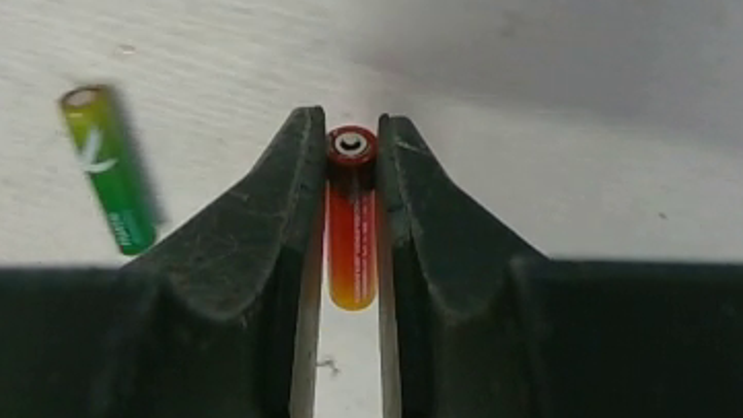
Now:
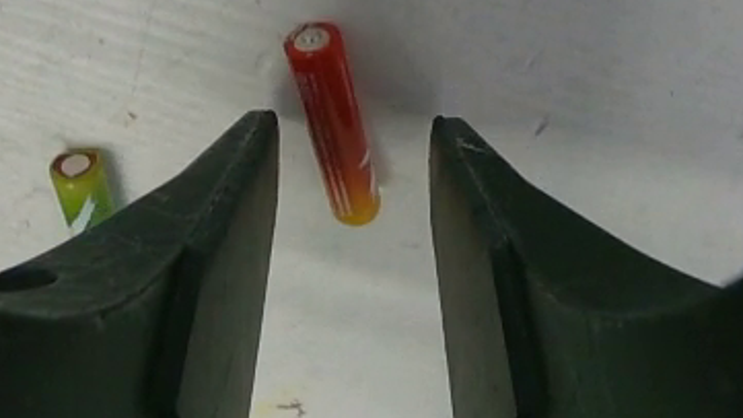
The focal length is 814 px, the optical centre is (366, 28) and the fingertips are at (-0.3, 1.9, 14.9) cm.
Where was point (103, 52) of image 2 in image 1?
out of view
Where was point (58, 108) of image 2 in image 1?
[63, 45]
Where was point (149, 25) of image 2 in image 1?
out of view
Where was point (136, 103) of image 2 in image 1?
[130, 35]
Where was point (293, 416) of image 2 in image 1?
[329, 375]
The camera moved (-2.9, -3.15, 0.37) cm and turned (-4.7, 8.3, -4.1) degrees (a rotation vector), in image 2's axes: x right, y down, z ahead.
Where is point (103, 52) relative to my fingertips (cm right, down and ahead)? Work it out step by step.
In image 1: out of view, so can't triangulate
Estimated depth ≈ 15.1 cm
Right of the camera = (x - centre x) × depth / focal length = (103 - 366) × 15.1 / 814 = -4.9 cm
Down from the camera = (y - centre y) × depth / focal length = (52 - 28) × 15.1 / 814 = 0.4 cm
Offset = (right, down, depth) - fingertips = (-4.9, 0.4, 15.1) - (-0.3, 1.9, 14.9) = (-4.6, -1.5, 0.2) cm
Would closing now pinch that exact spot? maybe
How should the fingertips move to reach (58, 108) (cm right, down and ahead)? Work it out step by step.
In image 1: (63, 45)
Lens distortion: small
Without the rotation = (63, 45) rotated by (4.7, -8.3, 4.1) degrees = (-79, -51)
Parallax in y = -51 - 108 = -159 px
Pixels from centre = -51 - 28 = -79 px
Depth = (focal length × move down - pixels from centre × move ahead) / parallax = (814 × (-3.15) - (-79) × 0.37) / (-159) = (-2564.1 - (-29.23)) / (-159) = -2534.87 / (-159) = 15.9 cm
Right of the camera = (x - centre x) × depth / focal length = (58 - 366) × 15.9 / 814 = -6.0 cm
Down from the camera = (y - centre y) × depth / focal length = (108 - 28) × 15.9 / 814 = 1.6 cm
Offset = (right, down, depth) - fingertips = (-6.0, 1.6, 15.9) - (-0.3, 1.9, 14.9) = (-5.7, -0.3, 1.0) cm
Would closing now pinch that exact spot? no
